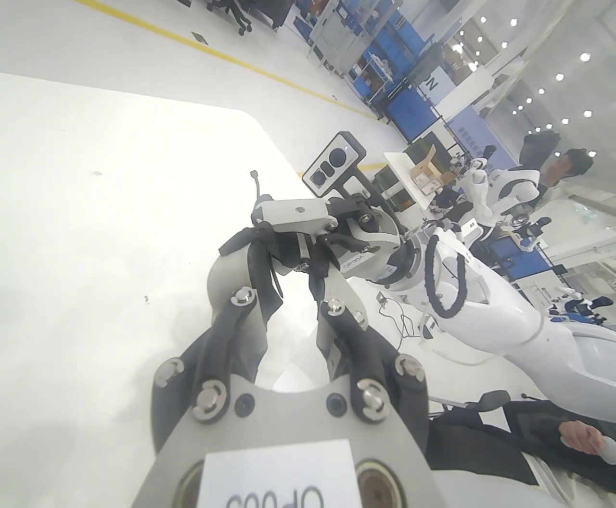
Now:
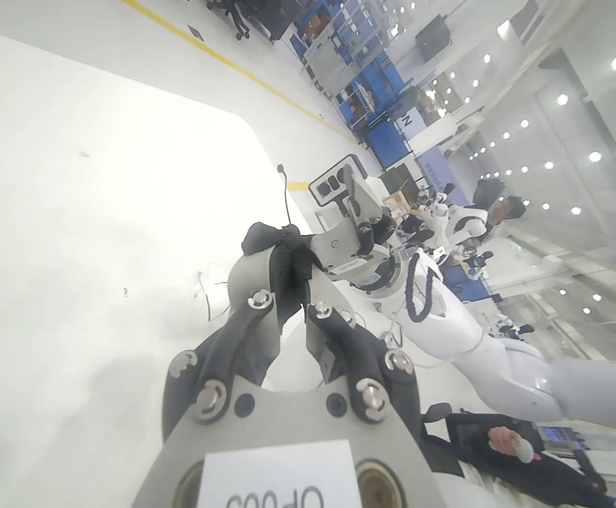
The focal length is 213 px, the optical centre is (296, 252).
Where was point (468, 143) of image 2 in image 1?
[509, 95]
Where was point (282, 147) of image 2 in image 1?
[296, 137]
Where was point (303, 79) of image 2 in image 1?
[311, 61]
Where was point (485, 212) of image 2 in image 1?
[536, 173]
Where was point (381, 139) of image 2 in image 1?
[404, 110]
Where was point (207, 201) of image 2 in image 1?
[216, 202]
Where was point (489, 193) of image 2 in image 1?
[540, 149]
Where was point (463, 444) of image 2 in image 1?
[529, 434]
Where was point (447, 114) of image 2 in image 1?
[480, 67]
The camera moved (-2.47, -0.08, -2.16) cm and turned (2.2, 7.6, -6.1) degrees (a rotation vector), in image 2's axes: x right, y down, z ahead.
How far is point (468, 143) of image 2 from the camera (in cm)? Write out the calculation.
Same point in image 1: (509, 95)
Lens distortion: small
Without the rotation = (509, 95) rotated by (-2.2, -7.6, 6.1) degrees = (467, 143)
Disparity in x = 467 - 468 = -1 px, too small to triangulate
Estimated depth ≈ 537.8 cm
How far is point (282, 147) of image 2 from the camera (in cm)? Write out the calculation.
Same point in image 1: (296, 137)
Lens distortion: small
Without the rotation = (296, 137) rotated by (-2.2, -7.6, 6.1) degrees = (280, 146)
Disparity in x = 280 - 282 = -2 px, too small to triangulate
Estimated depth ≈ 236.6 cm
